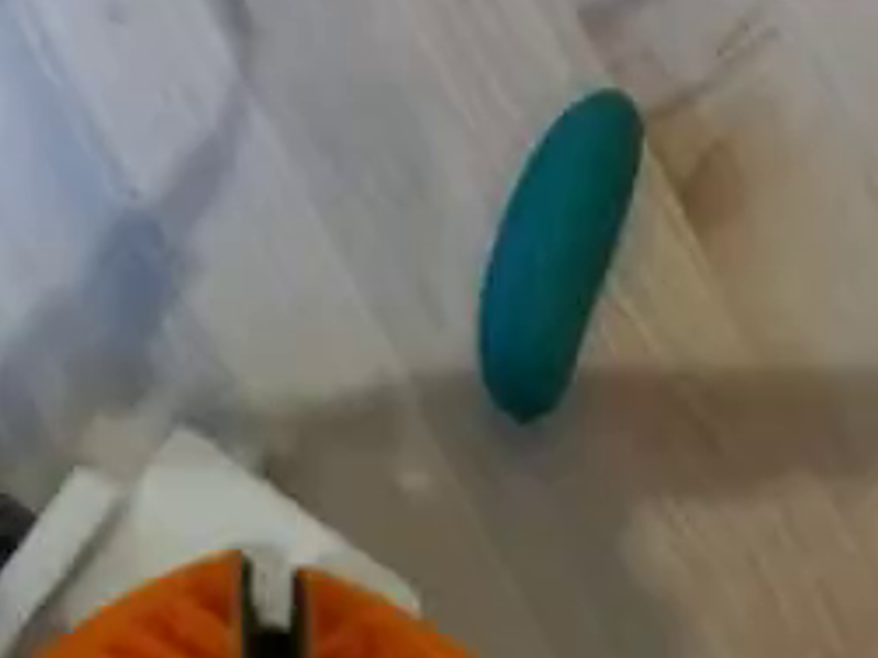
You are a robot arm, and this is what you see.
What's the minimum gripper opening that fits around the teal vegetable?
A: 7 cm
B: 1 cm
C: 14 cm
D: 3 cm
D
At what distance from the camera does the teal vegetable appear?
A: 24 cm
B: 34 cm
B
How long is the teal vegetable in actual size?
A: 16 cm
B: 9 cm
B
